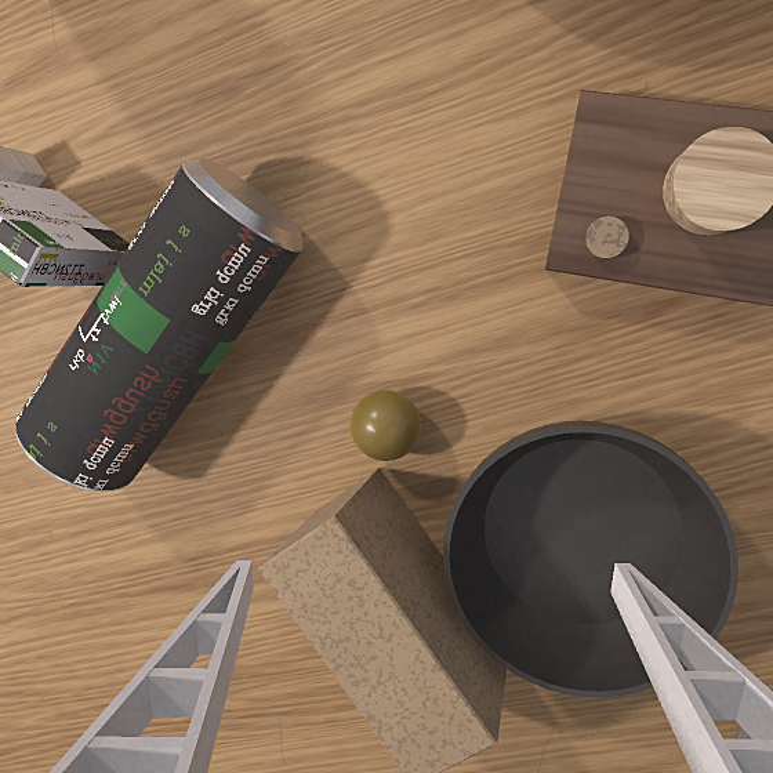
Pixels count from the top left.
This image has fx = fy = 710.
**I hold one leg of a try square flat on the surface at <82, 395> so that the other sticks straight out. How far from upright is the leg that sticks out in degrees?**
2

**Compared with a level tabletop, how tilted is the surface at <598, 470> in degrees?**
0

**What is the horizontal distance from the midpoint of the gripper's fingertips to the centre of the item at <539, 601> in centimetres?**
5.8

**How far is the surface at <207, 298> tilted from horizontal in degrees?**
39

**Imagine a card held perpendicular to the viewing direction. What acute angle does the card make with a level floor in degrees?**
16

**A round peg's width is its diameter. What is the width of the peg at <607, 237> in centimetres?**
1.4

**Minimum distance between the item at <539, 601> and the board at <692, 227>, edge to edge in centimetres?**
5.0

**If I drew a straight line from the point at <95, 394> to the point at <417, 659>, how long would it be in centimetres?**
15.1

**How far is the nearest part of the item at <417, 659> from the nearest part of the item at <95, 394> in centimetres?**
6.7

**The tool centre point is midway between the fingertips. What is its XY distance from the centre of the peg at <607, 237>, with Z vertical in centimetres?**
7.5

